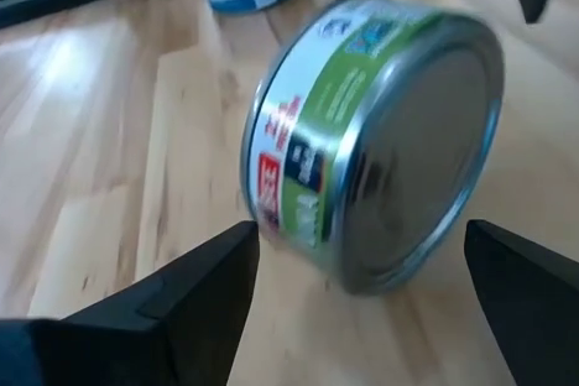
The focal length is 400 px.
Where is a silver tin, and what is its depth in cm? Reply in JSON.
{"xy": [411, 147], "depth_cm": 10.1}
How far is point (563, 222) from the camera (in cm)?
14.3
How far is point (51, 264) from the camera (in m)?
0.175
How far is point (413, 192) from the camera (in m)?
0.112
